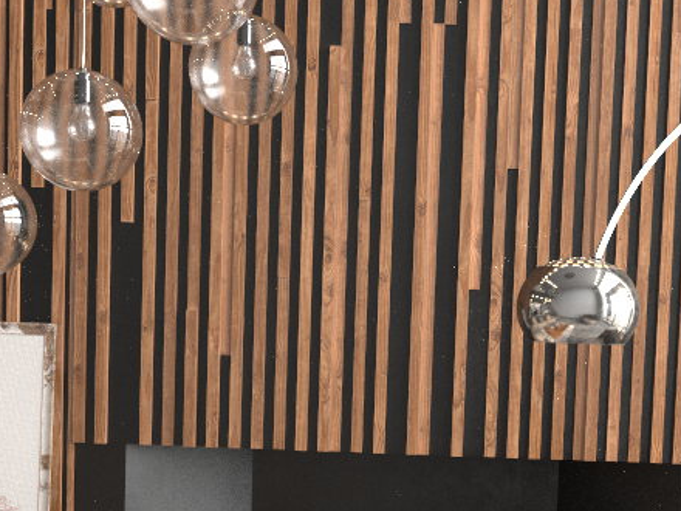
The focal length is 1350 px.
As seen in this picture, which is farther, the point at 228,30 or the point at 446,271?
the point at 446,271

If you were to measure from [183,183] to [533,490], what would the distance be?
1.89 meters

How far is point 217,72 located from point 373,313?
2.29 metres

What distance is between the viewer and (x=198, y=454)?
541cm

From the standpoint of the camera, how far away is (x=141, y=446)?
5.23 metres

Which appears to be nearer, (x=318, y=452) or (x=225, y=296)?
(x=225, y=296)

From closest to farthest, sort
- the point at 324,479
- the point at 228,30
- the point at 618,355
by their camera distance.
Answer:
1. the point at 228,30
2. the point at 618,355
3. the point at 324,479

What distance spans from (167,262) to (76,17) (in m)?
0.96

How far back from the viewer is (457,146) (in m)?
5.15

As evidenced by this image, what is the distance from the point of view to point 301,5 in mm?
5194

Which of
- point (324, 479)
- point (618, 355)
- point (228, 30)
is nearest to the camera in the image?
point (228, 30)

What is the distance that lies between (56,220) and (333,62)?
1193 millimetres

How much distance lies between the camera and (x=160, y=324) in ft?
17.0

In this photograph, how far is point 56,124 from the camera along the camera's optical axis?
8.73 ft

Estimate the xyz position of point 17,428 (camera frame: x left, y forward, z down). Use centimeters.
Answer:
(121, 512, 65)

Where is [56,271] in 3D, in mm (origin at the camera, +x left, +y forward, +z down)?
(1065, 5184, 68)

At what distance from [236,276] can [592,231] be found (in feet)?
4.43

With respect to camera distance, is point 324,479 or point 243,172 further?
point 324,479

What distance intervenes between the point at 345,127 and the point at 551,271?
188 centimetres

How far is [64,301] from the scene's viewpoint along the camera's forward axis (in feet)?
17.0

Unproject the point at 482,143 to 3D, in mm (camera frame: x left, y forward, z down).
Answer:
(-532, 5132, -415)

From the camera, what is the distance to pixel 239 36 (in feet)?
9.75

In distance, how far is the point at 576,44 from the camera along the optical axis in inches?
201
